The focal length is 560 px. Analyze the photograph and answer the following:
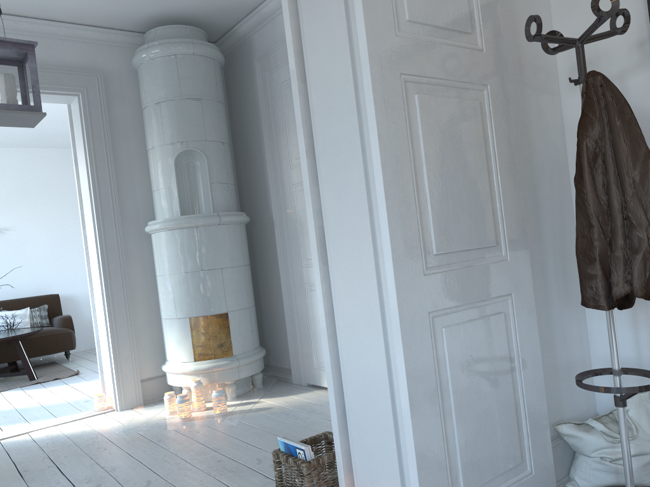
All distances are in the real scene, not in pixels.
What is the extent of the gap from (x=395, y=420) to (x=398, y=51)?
1.10 metres

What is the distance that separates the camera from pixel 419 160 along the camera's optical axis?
1.71 meters

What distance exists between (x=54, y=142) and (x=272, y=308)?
4653 millimetres

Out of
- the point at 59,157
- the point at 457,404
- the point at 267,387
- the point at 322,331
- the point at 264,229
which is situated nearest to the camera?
the point at 457,404

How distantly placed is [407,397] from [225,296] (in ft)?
8.46

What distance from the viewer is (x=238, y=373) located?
13.2ft

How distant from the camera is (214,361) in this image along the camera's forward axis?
13.0 feet

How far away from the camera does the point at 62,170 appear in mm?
7733

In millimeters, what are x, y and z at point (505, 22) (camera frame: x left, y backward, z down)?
(-690, -2151, -885)

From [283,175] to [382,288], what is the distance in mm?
2605

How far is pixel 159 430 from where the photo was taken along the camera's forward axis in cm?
348

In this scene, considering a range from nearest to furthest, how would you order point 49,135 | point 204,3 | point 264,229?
point 204,3 < point 264,229 < point 49,135

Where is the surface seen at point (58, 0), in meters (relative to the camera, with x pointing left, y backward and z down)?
(1.74, -3.67, -1.65)

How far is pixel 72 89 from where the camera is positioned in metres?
4.04

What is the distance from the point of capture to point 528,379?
1950mm

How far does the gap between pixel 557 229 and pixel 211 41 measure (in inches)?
136

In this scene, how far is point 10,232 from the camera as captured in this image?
7.31 meters

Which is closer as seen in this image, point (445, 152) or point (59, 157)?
point (445, 152)

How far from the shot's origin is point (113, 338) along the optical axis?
161 inches

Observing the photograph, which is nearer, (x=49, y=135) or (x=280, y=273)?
(x=280, y=273)

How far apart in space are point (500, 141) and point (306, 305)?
2392 mm

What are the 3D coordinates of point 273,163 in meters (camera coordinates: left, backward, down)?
(0.38, -4.23, -0.68)

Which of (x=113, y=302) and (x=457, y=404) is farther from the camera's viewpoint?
(x=113, y=302)
